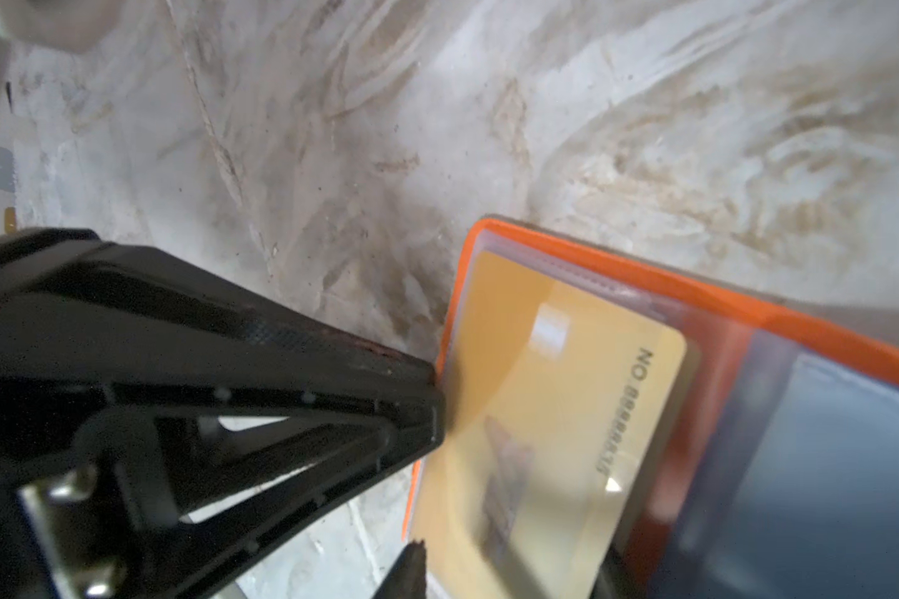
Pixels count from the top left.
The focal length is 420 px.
> For the gold credit card at (553,439), the stationary target, which direction must the blue-grey sleeve page at (891,536) be moved horizontally in the image?
left
> Would the gripper's fingertips be past the gold credit card at (553,439) after a 19 millimeters push forward? Write 1 for yes and 0 for no.
1
